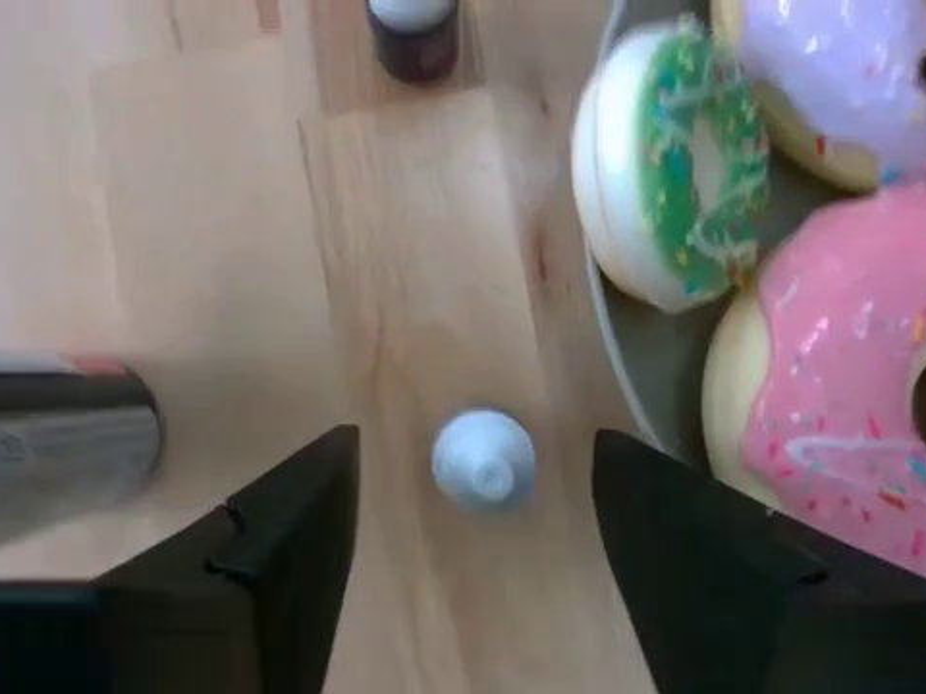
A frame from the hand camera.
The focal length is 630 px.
**Question:** Jaw opening for the white-capped food coloring bottle?
[1] 1.2in [2] 0.7in
**Answer:** 2

**Question:** distance camera the round plate
[1] 4.4in [2] 2.1in
**Answer:** 1

